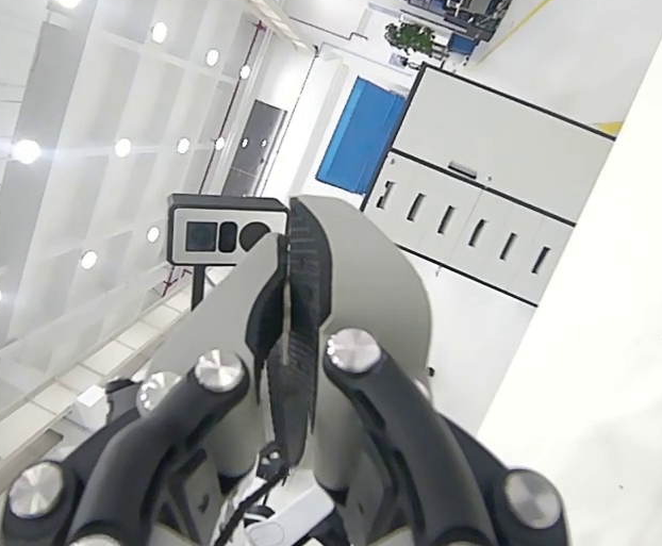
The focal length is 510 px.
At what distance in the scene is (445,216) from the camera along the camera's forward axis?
85.54 inches

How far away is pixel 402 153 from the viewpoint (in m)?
2.124

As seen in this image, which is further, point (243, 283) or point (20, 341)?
point (20, 341)

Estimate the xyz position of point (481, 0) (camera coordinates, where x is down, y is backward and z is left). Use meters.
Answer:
(-3.015, -5.538, -1.703)

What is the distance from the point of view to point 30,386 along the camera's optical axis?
4.831 metres

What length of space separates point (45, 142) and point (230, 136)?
2.701 metres

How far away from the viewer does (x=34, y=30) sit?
314.1 centimetres

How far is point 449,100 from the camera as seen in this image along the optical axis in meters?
2.066

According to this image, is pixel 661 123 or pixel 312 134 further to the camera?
pixel 312 134

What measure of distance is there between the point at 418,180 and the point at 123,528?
2.165 metres

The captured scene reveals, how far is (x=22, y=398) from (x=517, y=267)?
4.782 meters

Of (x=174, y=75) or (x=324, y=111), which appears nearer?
(x=174, y=75)

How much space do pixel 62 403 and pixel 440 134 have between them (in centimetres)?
482.8

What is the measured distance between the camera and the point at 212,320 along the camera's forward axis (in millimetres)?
95

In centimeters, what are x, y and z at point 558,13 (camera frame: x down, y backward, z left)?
(-203.6, -397.9, -180.2)

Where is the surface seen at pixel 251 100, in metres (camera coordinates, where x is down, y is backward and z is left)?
(-2.153, -6.082, 0.922)

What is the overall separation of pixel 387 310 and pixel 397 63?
6.559m

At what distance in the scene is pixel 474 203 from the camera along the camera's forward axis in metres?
2.154

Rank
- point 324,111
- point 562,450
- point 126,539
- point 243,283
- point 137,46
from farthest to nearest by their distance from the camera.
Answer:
point 324,111 → point 137,46 → point 562,450 → point 243,283 → point 126,539

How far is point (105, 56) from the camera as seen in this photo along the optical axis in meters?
3.998

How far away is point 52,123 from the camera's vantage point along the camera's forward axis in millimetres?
3763

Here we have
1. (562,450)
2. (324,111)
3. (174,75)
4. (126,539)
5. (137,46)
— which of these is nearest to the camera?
(126,539)

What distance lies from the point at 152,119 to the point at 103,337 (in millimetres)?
2615
